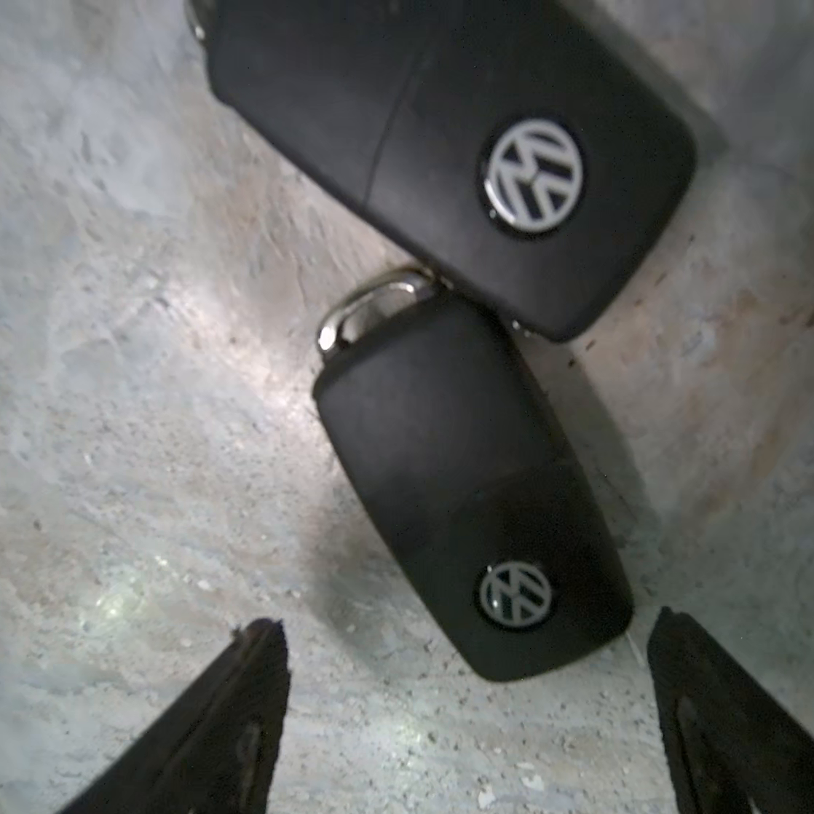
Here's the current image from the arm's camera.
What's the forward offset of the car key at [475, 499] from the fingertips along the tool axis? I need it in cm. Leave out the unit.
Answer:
0.7
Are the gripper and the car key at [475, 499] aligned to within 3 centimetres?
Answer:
no
